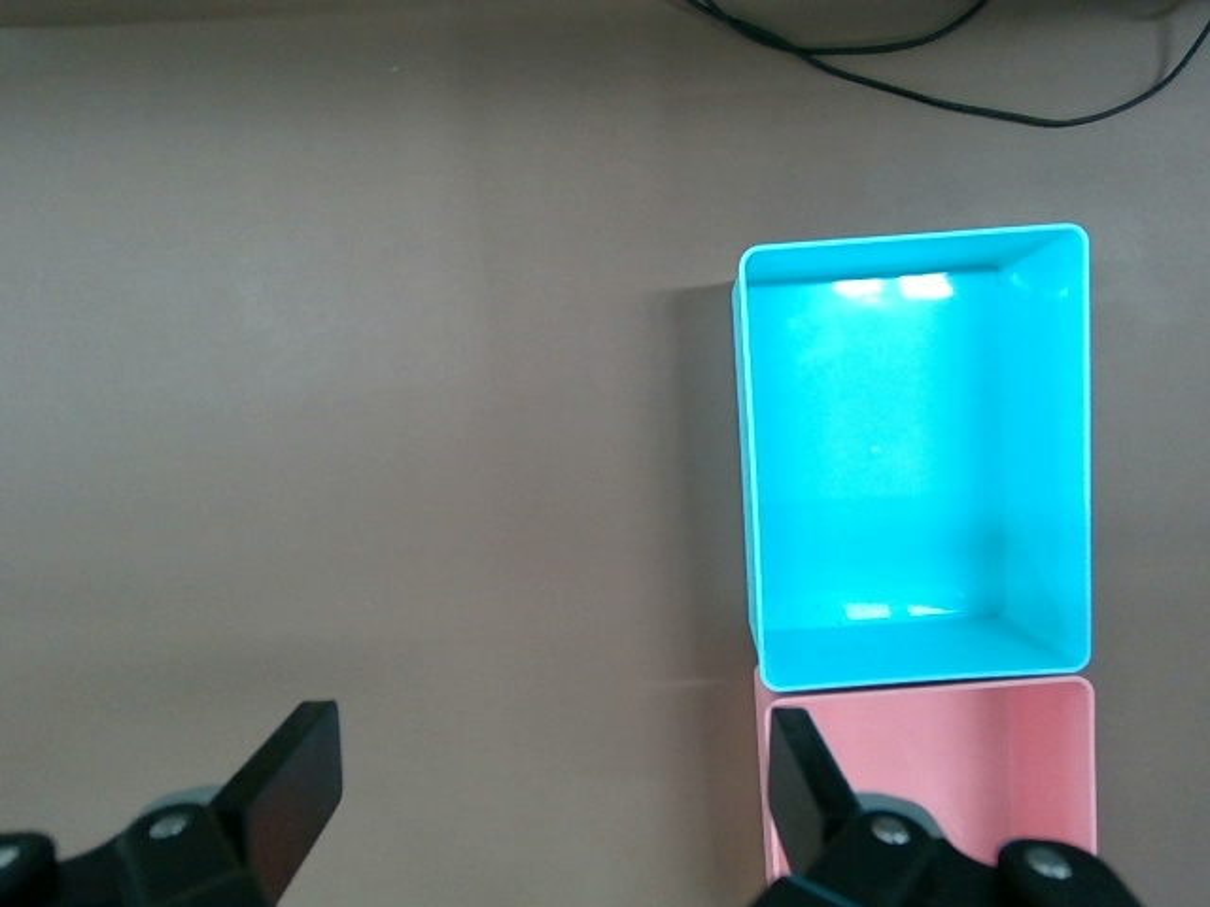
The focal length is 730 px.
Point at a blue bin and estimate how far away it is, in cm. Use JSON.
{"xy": [914, 367], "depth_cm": 60.3}
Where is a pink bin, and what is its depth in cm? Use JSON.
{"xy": [993, 756], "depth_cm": 62.2}
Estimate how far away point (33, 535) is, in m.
0.624
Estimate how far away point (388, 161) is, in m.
0.593
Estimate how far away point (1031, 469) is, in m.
0.572
